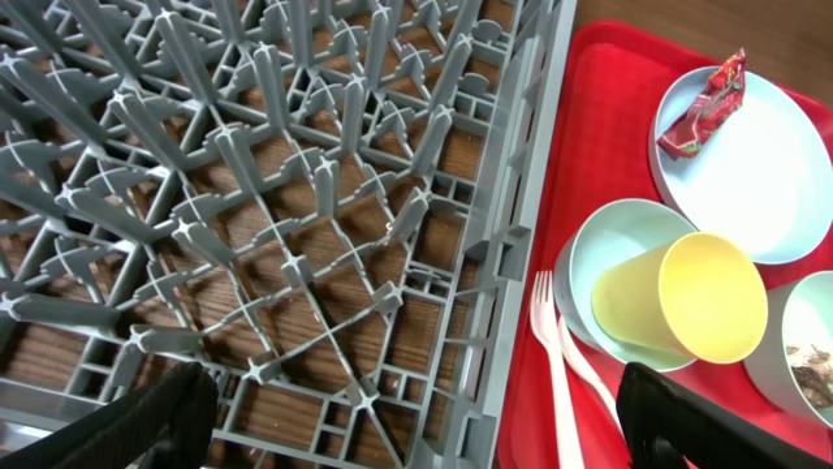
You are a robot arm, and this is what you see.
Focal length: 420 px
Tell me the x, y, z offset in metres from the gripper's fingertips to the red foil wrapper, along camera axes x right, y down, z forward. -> (0.225, -0.115, 0.256)
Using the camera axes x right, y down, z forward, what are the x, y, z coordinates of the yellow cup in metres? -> (0.174, 0.041, 0.276)
